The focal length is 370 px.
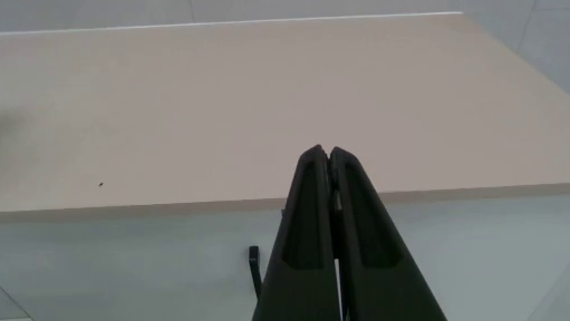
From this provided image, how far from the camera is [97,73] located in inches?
24.36

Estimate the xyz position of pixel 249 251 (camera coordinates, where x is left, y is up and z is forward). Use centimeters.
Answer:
(4.5, -11.6, 46.1)

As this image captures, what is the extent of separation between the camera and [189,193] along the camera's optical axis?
1.280ft

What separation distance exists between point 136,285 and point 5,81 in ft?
1.313

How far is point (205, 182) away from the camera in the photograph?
1.312 feet

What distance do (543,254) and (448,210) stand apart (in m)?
0.180

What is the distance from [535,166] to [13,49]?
893mm

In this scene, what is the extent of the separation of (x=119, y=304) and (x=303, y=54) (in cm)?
49.8

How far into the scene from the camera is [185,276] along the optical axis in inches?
19.72

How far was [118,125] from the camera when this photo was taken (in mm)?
491

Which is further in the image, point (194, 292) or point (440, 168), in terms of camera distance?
point (194, 292)

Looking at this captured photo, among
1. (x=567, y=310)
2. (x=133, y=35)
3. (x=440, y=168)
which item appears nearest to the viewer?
(x=440, y=168)

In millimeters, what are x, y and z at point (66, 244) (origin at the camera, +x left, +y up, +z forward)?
(268, -104, 457)

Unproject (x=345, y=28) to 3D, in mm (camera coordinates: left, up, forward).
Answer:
(-122, 265, 733)

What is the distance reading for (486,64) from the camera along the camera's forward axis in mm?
595

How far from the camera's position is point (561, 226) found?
0.419 meters

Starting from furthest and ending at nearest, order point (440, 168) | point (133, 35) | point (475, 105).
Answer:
point (133, 35) > point (475, 105) > point (440, 168)

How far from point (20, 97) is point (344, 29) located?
1.852 ft

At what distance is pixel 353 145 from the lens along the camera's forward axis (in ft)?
1.429

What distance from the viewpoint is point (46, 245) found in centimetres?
45.8

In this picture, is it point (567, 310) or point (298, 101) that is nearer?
point (298, 101)

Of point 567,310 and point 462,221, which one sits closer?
point 462,221

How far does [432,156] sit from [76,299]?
1.747ft
